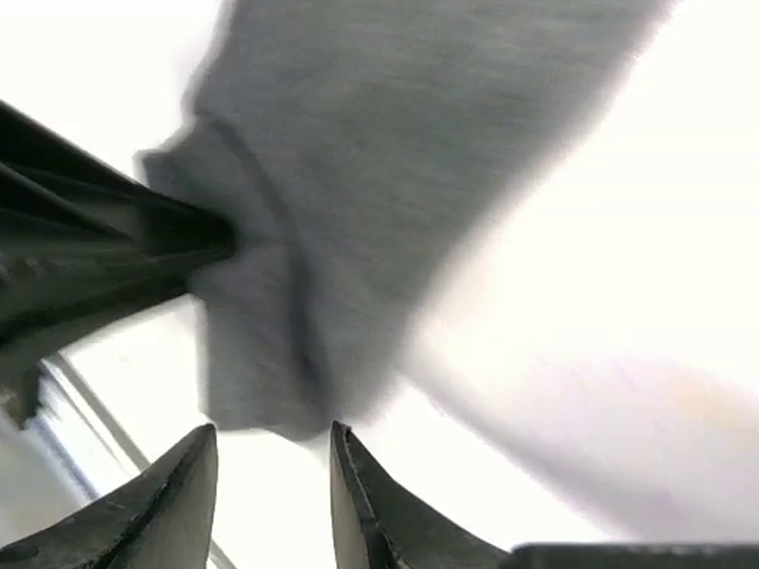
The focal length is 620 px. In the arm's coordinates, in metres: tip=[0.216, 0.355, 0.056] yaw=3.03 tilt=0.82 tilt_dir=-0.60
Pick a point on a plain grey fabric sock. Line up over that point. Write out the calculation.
Plain grey fabric sock: pixel (365, 122)
Going straight down, the gripper lands at: (380, 373)
Gap right in the image ≈ -0.010 m
Gap up in the image ≈ 0.067 m
Image right, in the arm's axes = (cos(yaw), sin(yaw)) = (cos(3.03), sin(3.03)) = (-0.994, 0.111)
Image up, in the arm's axes = (-sin(yaw), cos(yaw)) = (-0.111, -0.994)
Move = gap right × image right + gap up × image up = -0.010 × (-0.994, 0.111) + 0.067 × (-0.111, -0.994) = (0.003, -0.068) m
New position = tip + move = (0.216, 0.355) + (0.003, -0.068) = (0.219, 0.287) m
Distance to move = √(0.003² + (-0.068)²) = 0.068 m
Lined up before the move (within 0.02 m)? 0.068 ≥ 0.02, so no
